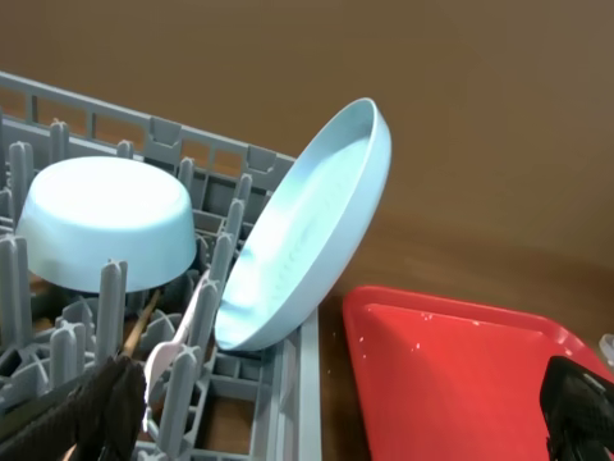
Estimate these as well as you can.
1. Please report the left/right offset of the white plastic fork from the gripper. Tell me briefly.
Roughly 10.6 centimeters to the left.
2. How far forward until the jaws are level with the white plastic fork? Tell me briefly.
11.5 centimeters from the fingertips.
